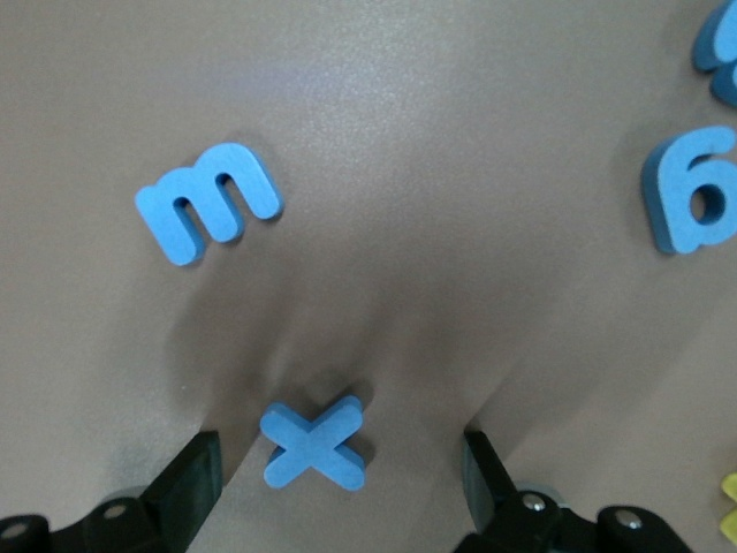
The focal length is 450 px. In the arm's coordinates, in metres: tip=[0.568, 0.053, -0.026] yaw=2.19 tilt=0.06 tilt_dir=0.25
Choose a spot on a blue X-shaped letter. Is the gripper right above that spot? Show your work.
Blue X-shaped letter: pixel (308, 444)
Going straight down, the gripper lands at: (341, 440)
Gap right in the picture ≈ -0.008 m
Gap up in the picture ≈ 0.013 m
Picture right, in the arm's axes = (cos(yaw), sin(yaw)) = (cos(2.19), sin(2.19)) = (-0.580, 0.814)
Picture up, in the arm's axes = (-sin(yaw), cos(yaw)) = (-0.814, -0.580)
Move = gap right * picture right + gap up * picture up = -0.008 * (-0.580, 0.814) + 0.013 * (-0.814, -0.580) = (-0.006, -0.014) m
Target = tip + move = (0.568, 0.053) + (-0.006, -0.014) = (0.562, 0.039) m
Length of the move = sqrt((-0.006)^2 + (-0.014)^2) = 0.015 m
Lined up (within 0.02 m)? 0.015 < 0.02, so yes
